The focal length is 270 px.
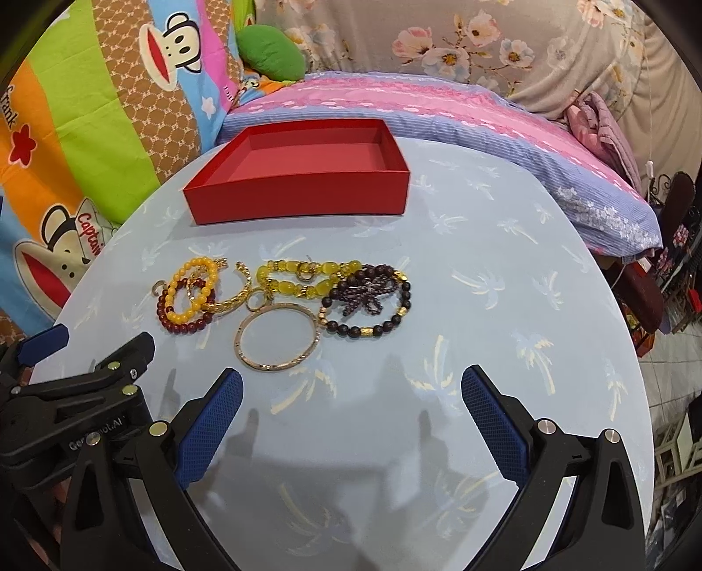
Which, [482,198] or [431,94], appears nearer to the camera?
[482,198]

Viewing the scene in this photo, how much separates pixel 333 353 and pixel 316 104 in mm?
608

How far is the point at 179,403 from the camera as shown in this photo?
15.1cm

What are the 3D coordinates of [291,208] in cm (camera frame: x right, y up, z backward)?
(-6.2, 9.0, -26.5)

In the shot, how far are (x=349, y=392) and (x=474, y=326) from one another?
0.11 metres

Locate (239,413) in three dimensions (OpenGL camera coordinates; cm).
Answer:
(-7.2, -7.5, -15.1)

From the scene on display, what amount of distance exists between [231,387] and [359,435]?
8.3 centimetres

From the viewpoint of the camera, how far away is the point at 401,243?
0.25 m

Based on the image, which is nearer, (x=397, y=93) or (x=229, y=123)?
(x=229, y=123)

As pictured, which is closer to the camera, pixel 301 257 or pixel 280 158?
pixel 301 257

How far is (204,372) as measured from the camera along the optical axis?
0.17 meters

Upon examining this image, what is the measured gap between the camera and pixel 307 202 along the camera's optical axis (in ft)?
0.85

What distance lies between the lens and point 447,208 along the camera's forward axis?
293 mm

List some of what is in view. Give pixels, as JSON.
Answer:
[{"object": "gold bangle", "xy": [313, 341]}]

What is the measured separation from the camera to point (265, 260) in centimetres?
23.7

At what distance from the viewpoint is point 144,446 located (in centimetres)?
5.2

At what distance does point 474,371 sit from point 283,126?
464 millimetres

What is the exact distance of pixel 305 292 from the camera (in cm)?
21.1
